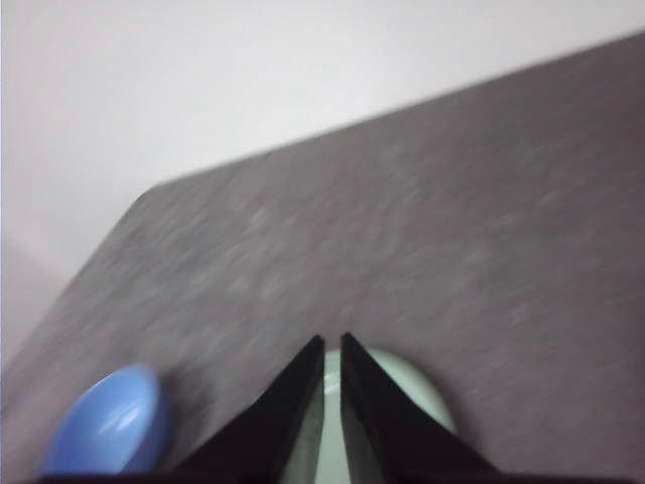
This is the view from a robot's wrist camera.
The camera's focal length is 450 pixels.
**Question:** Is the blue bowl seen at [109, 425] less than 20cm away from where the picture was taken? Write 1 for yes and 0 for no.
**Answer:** 0

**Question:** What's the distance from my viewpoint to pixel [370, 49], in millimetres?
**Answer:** 647mm

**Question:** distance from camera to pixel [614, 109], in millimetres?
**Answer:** 473mm

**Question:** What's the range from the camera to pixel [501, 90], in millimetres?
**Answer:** 602mm

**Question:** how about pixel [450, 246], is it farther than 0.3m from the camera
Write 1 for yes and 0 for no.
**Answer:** 1

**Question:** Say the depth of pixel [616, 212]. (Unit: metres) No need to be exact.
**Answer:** 0.39m

